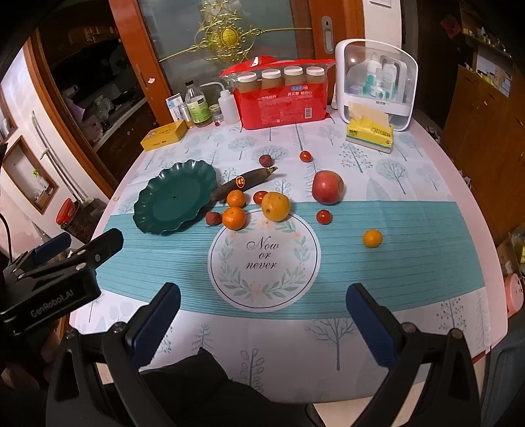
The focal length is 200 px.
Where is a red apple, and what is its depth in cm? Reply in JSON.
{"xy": [327, 187], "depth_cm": 34.8}
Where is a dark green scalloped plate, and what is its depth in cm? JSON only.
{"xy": [172, 199], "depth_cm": 47.0}
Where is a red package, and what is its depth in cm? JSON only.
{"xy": [290, 104], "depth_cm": 52.5}
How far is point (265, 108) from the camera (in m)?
0.532
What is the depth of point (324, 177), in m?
0.352
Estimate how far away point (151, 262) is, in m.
0.378
